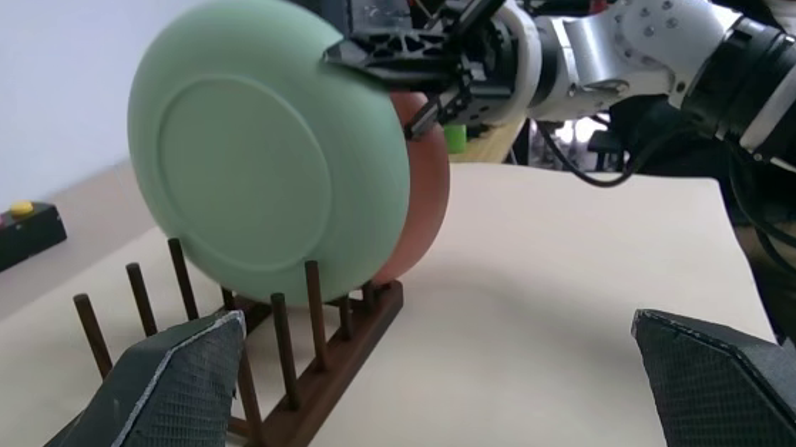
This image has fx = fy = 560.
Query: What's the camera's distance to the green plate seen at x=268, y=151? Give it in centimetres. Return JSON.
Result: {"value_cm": 30}
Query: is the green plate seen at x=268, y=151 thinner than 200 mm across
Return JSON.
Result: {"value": true}
